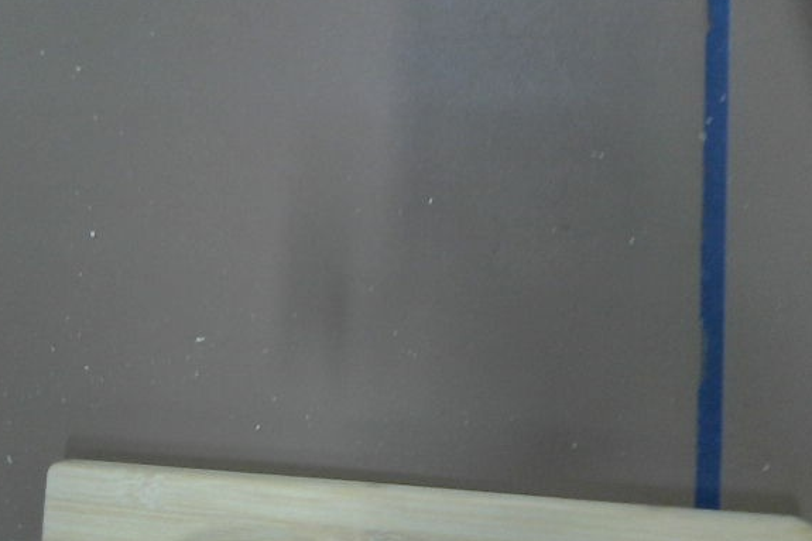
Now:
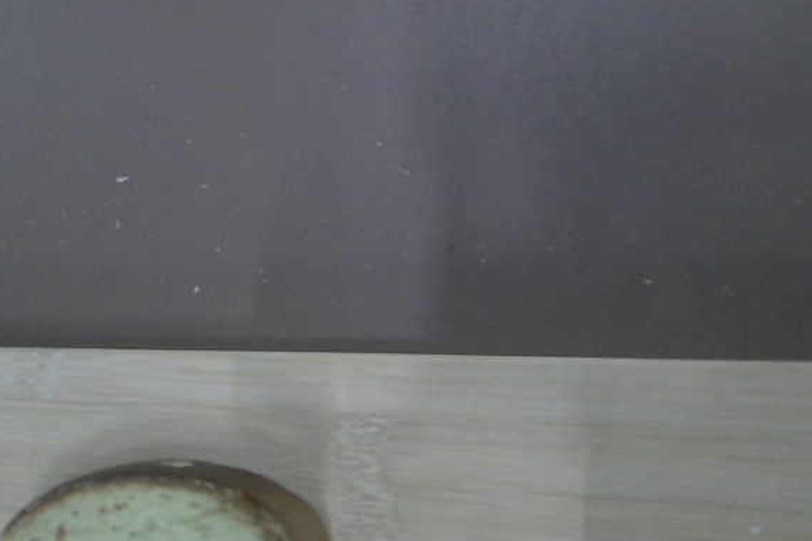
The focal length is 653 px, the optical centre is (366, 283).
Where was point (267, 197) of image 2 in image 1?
[312, 362]
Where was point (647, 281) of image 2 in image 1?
[573, 445]
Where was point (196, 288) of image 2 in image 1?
[257, 426]
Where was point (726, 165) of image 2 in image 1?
[626, 371]
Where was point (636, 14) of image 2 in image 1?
[574, 260]
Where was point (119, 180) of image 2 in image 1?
[198, 339]
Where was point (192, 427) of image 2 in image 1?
[262, 534]
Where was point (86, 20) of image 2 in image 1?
[170, 210]
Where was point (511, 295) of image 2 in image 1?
[484, 448]
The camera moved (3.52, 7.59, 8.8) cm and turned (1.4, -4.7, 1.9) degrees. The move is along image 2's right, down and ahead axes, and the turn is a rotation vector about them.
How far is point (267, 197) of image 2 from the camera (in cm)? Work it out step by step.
Same point in image 1: (312, 362)
Lens distortion: small
With the camera's turn undone = (312, 362) rotated by (-1.4, 4.7, -1.9) degrees = (369, 379)
Disparity in y = 379 - 197 = 182 px
Pixels from centre = 379 - 283 = 96 px
Depth = (focal length × move down - pixels from centre × move ahead) / disparity = (653 × 7.59 - 96 × 8.8) / 182 = (4956.27 - 844.8) / 182 = 4111.47 / 182 = 22.6 cm
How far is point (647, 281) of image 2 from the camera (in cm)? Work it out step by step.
Same point in image 1: (573, 445)
Lens distortion: small
With the camera's turn undone = (573, 445) rotated by (-1.4, 4.7, -1.9) degrees = (641, 459)
Disparity in y = 459 - 281 = 178 px
Pixels from centre = 459 - 283 = 176 px
Depth = (focal length × move down - pixels from centre × move ahead) / disparity = (653 × 7.59 - 176 × 8.8) / 178 = (4956.27 - 1548.8) / 178 = 3407.47 / 178 = 19.1 cm
